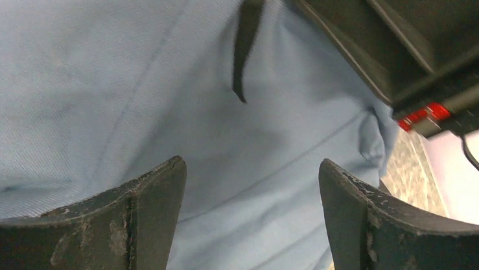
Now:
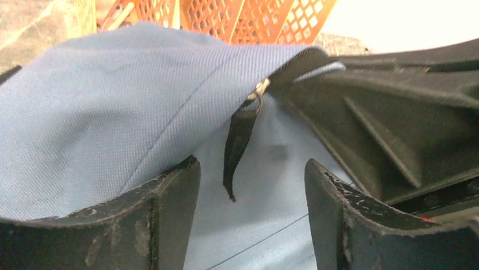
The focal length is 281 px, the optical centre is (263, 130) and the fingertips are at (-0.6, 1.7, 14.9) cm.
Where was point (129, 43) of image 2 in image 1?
out of view
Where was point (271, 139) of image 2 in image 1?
[278, 55]
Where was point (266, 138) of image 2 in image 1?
[272, 54]
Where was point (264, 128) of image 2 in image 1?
[269, 41]
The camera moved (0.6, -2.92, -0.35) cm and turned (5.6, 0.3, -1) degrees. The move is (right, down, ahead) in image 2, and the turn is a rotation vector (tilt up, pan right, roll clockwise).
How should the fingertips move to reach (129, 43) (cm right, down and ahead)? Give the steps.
Match in image 1: out of view, so can't triangulate
Depth ~ 13.0 cm
Right of the camera = (x - centre x) * depth / focal length = (129 - 263) * 13.0 / 281 = -6.2 cm
Down from the camera = (y - centre y) * depth / focal length = (43 - 130) * 13.0 / 281 = -4.0 cm
Offset = (right, down, depth) - fingertips = (-6.2, -4.0, 13.0) - (-0.6, 1.7, 14.9) = (-5.6, -5.7, -1.9) cm
Between the fingers? no
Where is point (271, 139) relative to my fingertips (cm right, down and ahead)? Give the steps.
Match in image 1: (278, 55)
Lens distortion: small
Without the rotation = (278, 55) rotated by (-5.6, -0.3, 1) degrees = (277, 84)
Parallax in y = 84 - 139 = -55 px
Pixels from centre = 84 - 130 = -46 px
Depth = (focal length * move down - pixels from centre * move ahead) / parallax = (281 * (-2.92) - (-46) * (-0.35)) / (-55) = (-820.52 - 16.1) / (-55) = -836.62 / (-55) = 15.2 cm
Right of the camera = (x - centre x) * depth / focal length = (271 - 263) * 15.2 / 281 = 0.4 cm
Down from the camera = (y - centre y) * depth / focal length = (139 - 130) * 15.2 / 281 = 0.5 cm
Offset = (right, down, depth) - fingertips = (0.4, 0.5, 15.2) - (-0.6, 1.7, 14.9) = (1.0, -1.2, 0.3) cm
Between the fingers? maybe
